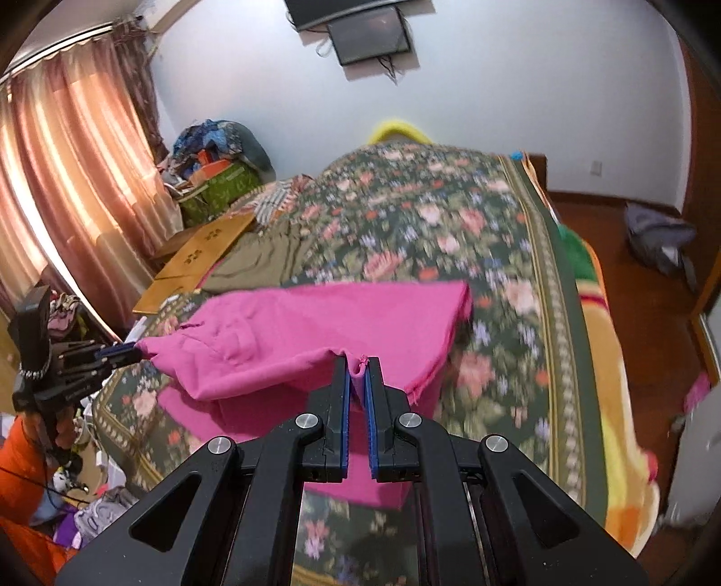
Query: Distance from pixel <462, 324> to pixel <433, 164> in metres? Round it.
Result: 0.5m
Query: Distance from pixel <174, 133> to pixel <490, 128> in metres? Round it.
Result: 2.4m
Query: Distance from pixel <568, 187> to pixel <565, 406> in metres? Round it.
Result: 1.7m
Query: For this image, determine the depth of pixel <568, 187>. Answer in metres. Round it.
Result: 1.2m
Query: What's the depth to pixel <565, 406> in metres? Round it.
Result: 0.2m
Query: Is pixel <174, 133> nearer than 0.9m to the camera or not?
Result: No
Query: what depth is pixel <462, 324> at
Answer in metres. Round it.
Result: 0.3m
